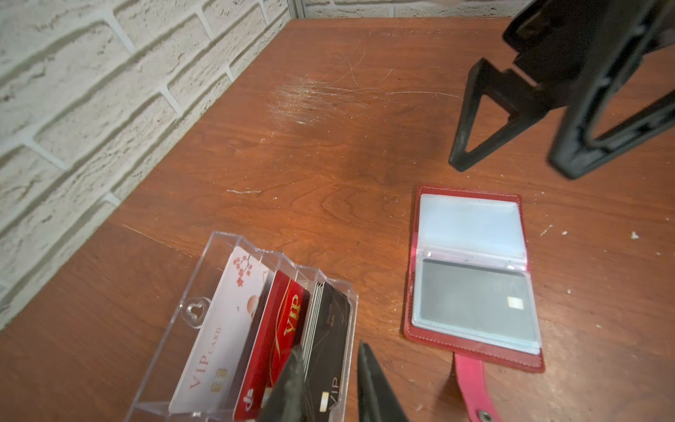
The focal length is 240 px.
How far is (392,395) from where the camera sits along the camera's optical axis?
6.6 centimetres

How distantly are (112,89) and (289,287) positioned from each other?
0.375 metres

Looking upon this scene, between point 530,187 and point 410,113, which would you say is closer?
point 530,187

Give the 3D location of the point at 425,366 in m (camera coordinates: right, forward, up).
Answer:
(0.078, 0.196, -0.113)

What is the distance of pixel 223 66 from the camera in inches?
18.66

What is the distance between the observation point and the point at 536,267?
0.725 feet

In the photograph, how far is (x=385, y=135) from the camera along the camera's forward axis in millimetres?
339

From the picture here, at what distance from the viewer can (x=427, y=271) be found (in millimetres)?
224

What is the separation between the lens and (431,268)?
225 mm

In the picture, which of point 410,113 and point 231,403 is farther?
point 410,113

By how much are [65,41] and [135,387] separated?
37.3 centimetres

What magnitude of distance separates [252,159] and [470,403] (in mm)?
353

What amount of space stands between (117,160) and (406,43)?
52.7 cm

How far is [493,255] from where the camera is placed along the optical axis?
0.733ft

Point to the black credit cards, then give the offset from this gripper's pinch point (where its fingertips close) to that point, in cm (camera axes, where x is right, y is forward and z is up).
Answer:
[330, 321], offset (0.0, 9.6, -2.5)

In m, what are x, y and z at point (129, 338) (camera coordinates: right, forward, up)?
(-0.211, 0.248, -0.116)

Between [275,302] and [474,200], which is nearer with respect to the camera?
[275,302]

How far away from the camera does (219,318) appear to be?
0.150 meters
